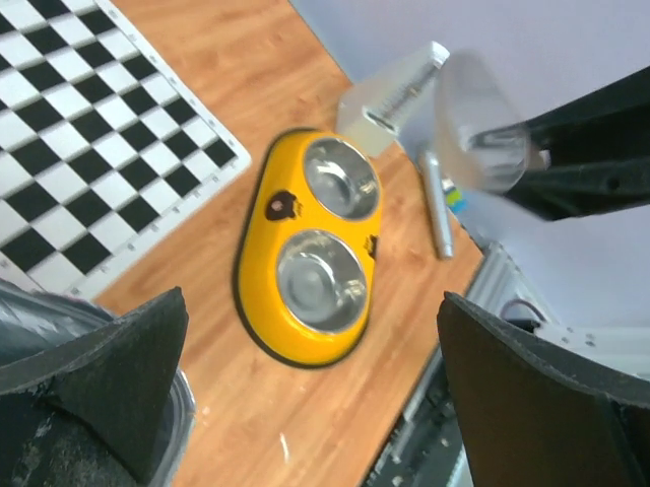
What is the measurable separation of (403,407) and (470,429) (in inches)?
21.88

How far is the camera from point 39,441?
0.221 ft

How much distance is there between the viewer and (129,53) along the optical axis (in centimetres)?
56.5

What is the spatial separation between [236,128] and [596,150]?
0.468 m

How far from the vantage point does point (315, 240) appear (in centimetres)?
59.4

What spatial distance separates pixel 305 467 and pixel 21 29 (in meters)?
0.606

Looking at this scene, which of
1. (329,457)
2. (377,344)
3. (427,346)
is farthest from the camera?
(427,346)

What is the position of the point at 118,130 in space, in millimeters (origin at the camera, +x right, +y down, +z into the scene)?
(-249, -136, 522)

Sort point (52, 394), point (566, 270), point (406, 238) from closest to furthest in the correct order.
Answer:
point (52, 394)
point (406, 238)
point (566, 270)

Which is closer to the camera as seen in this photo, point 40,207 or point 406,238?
point 40,207

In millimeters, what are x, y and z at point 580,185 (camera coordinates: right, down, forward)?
(156, -36, 271)

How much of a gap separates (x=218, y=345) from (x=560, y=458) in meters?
0.468

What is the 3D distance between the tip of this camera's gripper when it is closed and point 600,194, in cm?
21.4

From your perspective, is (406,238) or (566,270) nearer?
(406,238)

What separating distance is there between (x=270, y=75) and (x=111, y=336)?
674 millimetres

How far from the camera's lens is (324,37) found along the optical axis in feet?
2.872

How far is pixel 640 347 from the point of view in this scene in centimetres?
59.5

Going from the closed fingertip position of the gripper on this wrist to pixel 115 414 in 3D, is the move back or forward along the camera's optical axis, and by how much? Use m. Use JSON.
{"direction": "back", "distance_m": 0.055}

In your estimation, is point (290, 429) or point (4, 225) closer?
point (4, 225)

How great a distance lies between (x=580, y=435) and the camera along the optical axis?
72 millimetres

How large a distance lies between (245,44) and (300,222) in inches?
12.83

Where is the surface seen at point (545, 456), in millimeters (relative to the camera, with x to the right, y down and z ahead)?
(41, 40, 82)

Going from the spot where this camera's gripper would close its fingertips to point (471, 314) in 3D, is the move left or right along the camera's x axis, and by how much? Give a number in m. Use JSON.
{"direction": "right", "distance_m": 0.045}

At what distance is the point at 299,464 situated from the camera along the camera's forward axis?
51.5 centimetres

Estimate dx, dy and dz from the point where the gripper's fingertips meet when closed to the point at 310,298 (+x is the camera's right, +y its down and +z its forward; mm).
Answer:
(-16, 56, 447)

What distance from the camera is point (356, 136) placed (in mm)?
737

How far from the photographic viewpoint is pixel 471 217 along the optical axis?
0.932 m
